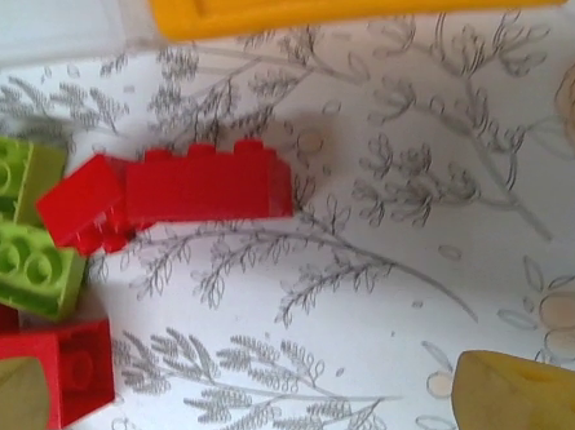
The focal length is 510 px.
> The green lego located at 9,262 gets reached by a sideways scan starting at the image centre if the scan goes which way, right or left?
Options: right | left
left
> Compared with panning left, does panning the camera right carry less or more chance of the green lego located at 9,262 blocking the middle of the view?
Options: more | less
less
